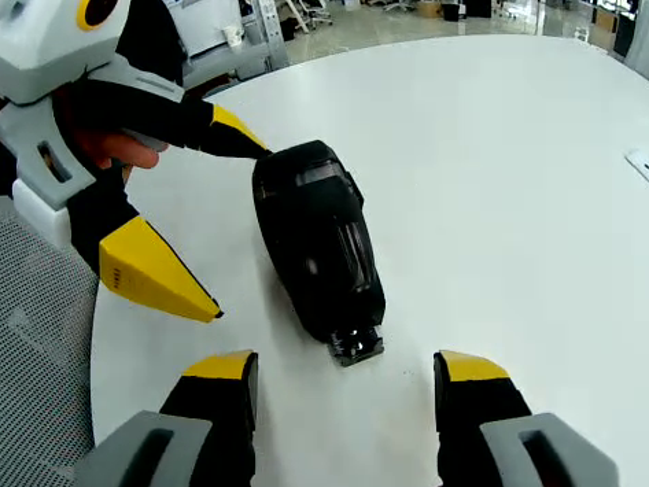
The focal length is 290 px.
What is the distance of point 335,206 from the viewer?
120mm

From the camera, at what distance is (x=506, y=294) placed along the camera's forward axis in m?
0.15

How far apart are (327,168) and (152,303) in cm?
9.1

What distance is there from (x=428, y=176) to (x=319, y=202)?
141mm

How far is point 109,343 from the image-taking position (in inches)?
7.21

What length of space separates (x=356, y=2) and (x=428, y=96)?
6.01 m

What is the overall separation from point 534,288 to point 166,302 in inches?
7.81

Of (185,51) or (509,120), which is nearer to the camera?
(509,120)

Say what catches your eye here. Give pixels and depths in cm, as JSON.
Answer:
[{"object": "case", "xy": [320, 239], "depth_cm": 12.1}]

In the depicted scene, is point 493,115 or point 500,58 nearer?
point 493,115

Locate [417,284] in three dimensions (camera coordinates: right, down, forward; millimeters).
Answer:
(57, 26, 172)

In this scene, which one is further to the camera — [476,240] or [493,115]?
[493,115]

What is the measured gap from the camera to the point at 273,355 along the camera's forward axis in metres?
0.16

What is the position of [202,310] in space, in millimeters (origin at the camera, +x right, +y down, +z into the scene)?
(-45, 25, 98)

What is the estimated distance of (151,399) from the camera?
0.15m

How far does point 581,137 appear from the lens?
21.9 centimetres

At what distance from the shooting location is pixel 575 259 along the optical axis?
0.494ft

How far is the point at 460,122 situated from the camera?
262 mm
